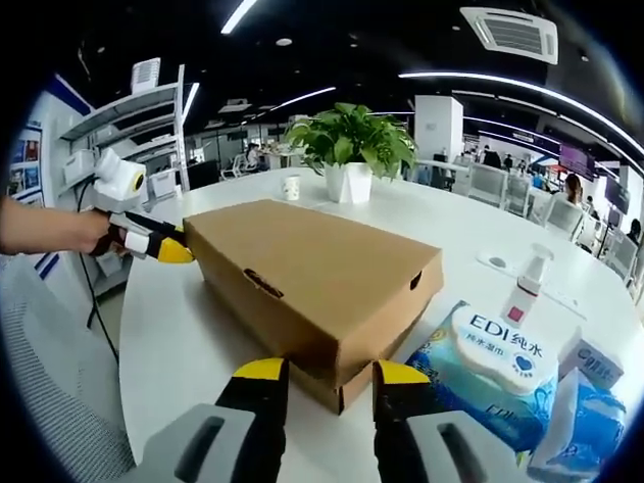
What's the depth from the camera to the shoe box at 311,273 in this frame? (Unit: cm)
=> 13.0 centimetres from the camera.
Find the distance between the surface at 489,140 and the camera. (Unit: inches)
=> Approximately 176.9 inches.
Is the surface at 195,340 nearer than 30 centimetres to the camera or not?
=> yes
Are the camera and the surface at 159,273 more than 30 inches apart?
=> no
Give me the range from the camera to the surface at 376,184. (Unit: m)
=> Somewhere near 0.959 metres.
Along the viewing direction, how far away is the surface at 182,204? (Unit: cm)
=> Its depth is about 87.1 centimetres.
